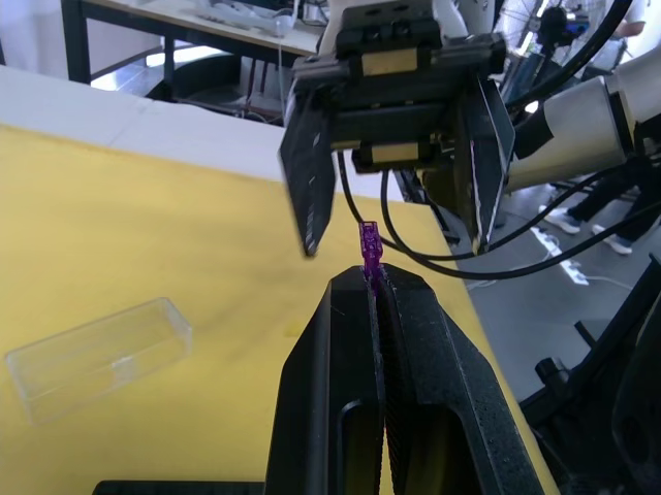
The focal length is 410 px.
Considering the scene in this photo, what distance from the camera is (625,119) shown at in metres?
0.261

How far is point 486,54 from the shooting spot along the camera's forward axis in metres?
0.141

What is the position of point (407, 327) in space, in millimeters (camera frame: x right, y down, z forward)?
(13, 14, 69)

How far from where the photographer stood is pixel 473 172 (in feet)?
0.393

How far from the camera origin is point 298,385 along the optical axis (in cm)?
6.3

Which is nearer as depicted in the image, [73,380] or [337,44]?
[337,44]

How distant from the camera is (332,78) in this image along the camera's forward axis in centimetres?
14.8

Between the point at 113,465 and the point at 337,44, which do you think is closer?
the point at 337,44

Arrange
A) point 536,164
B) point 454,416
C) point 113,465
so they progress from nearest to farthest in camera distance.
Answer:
point 454,416, point 113,465, point 536,164

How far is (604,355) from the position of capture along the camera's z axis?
497 millimetres

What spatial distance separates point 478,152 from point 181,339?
0.223m

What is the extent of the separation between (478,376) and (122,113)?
0.634 metres

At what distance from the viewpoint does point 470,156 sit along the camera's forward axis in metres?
0.123

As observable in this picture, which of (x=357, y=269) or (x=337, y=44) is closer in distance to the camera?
(x=357, y=269)

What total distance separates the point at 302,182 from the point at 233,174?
0.366 meters

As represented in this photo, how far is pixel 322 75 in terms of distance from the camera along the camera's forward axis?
14.7 cm

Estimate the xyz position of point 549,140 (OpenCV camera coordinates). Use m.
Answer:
(0.151, -0.072, 0.279)

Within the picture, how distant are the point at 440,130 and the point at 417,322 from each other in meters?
0.114

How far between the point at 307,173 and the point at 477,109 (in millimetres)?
61

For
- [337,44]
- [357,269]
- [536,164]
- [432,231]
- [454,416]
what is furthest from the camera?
[432,231]

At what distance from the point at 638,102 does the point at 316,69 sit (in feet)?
0.746

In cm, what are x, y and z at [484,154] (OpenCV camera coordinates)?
(4.6, -2.7, 12.1)

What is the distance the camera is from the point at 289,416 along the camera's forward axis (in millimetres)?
60
